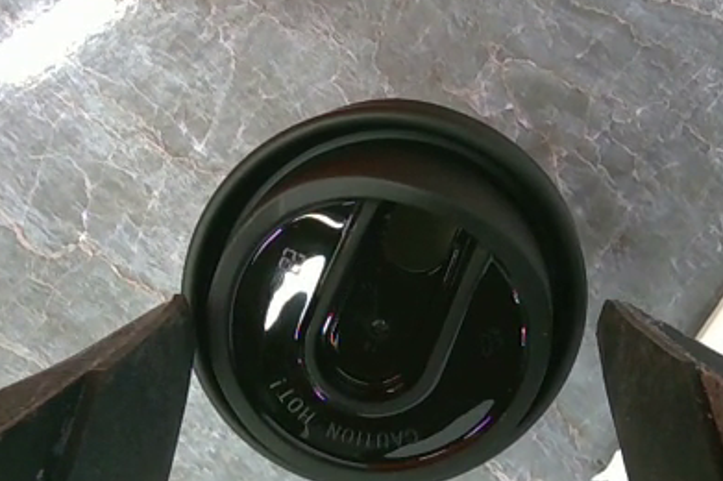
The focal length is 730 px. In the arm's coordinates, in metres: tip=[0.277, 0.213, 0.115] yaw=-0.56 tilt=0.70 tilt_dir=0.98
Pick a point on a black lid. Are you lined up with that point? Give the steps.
Black lid: at (387, 293)
Spot straight below the gripper: (396, 322)
Offset right in the picture ≈ -0.001 m
Offset up in the picture ≈ 0.006 m
Picture right, in the arm's axes = (cos(yaw), sin(yaw)) = (cos(-0.56), sin(-0.56)) = (0.847, -0.531)
Picture up, in the arm's axes = (-sin(yaw), cos(yaw)) = (0.531, 0.847)
Move = offset right × picture right + offset up × picture up = -0.001 × (0.847, -0.531) + 0.006 × (0.531, 0.847) = (0.002, 0.006) m
Target = tip + move = (0.277, 0.213) + (0.002, 0.006) = (0.279, 0.219) m
Length of the move = √(0.002² + 0.006²) = 0.006 m
Lined up (within 0.02 m)? 0.006 < 0.02, so yes
